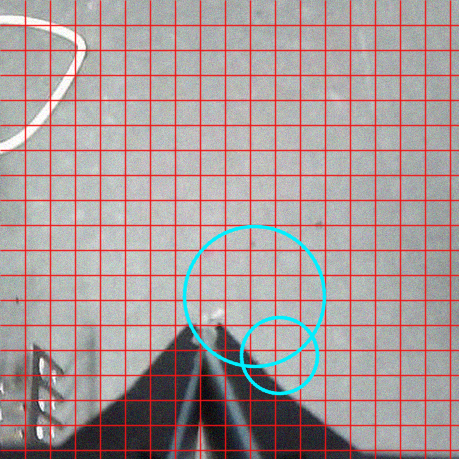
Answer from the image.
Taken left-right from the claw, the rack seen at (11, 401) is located six inches left.
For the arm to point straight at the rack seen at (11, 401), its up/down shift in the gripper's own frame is eight inches down.
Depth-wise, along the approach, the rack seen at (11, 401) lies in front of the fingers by ten inches.
